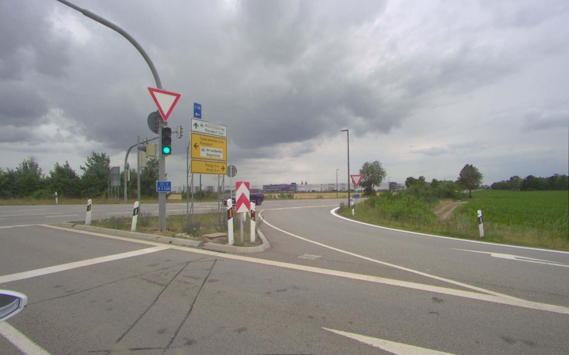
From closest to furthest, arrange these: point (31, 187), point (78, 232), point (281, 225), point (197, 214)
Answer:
1. point (78, 232)
2. point (281, 225)
3. point (197, 214)
4. point (31, 187)

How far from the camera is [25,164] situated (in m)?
37.8

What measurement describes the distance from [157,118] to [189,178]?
2.30 m

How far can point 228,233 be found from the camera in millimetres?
8094

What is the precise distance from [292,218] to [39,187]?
38176 mm

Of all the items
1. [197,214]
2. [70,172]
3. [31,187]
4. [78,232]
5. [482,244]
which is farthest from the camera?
[70,172]

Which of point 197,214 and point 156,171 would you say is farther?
point 156,171

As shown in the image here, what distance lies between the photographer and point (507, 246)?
8.65 metres

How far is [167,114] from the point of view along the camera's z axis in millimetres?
9906

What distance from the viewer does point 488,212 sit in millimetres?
33832

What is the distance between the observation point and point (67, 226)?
11.2m

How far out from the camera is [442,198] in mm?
79169

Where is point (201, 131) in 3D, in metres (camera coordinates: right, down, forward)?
(-3.66, -2.16, 12.72)

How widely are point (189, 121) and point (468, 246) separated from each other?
11012mm

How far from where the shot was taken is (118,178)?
32077mm

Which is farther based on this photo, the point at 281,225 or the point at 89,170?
the point at 89,170

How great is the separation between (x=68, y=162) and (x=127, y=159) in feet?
51.5

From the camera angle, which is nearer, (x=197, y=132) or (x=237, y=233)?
(x=237, y=233)

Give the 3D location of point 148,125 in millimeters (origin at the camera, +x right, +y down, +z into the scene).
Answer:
(-4588, -1861, 9790)

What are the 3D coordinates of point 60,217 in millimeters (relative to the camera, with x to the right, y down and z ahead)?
(-11273, 1660, 14653)

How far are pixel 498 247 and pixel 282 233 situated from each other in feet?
21.0

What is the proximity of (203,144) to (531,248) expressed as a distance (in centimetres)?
1209

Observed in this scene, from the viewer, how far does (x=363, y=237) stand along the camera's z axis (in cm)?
973
